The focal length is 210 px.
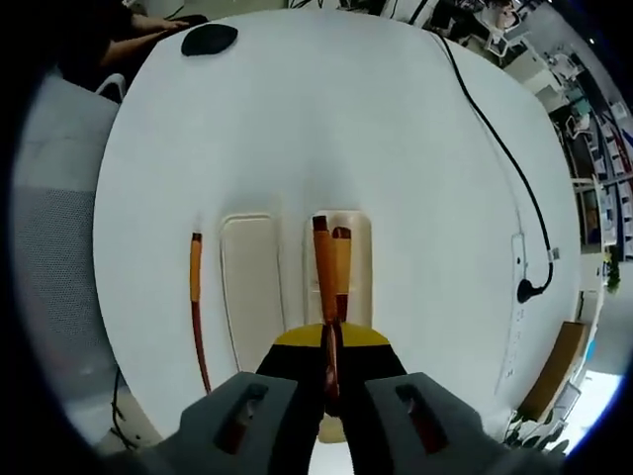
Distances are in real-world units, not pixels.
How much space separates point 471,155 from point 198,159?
1.055 feet

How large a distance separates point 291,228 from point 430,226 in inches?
5.37

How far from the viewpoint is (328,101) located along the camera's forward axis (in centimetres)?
19.3

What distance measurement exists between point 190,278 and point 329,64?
0.284m

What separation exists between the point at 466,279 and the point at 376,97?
233 millimetres

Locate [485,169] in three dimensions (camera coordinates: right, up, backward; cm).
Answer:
(21.7, 8.5, -21.7)

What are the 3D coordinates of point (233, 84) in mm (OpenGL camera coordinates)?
(-108, 171, -181)

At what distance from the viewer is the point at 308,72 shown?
19.4 cm

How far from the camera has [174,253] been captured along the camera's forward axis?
0.516 ft

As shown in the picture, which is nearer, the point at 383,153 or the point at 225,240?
the point at 225,240

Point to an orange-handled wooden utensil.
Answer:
(323, 268)

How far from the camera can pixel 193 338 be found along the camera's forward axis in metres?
0.151

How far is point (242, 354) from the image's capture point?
0.510 feet

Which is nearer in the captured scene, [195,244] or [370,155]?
[195,244]

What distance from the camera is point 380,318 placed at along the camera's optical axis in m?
0.177

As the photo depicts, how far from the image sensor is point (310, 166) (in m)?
0.182

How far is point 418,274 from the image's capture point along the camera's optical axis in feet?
0.613
